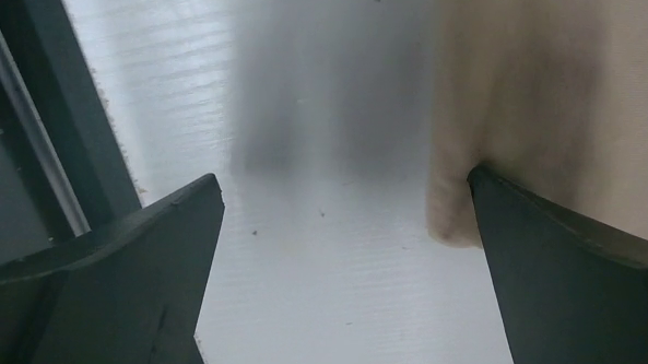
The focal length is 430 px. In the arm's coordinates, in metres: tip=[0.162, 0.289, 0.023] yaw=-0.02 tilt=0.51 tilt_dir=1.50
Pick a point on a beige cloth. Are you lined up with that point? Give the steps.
Beige cloth: at (566, 84)
Going straight down, the gripper lands at: (346, 167)
Error right in the picture ≈ 0.076 m
Error up in the picture ≈ 0.033 m
Picture right, in the arm's axes = (cos(yaw), sin(yaw)) = (cos(-0.02), sin(-0.02)) = (1.000, -0.020)
Picture up, in the arm's axes = (-sin(yaw), cos(yaw)) = (0.020, 1.000)
Move = error right · picture right + error up · picture up = 0.076 · (1.000, -0.020) + 0.033 · (0.020, 1.000) = (0.077, 0.031) m
Target = tip + move = (0.162, 0.289) + (0.077, 0.031) = (0.239, 0.320) m
Distance to move = √(0.077² + 0.031²) = 0.083 m
Lined up (within 0.02 m)? 0.083 ≥ 0.02, so no
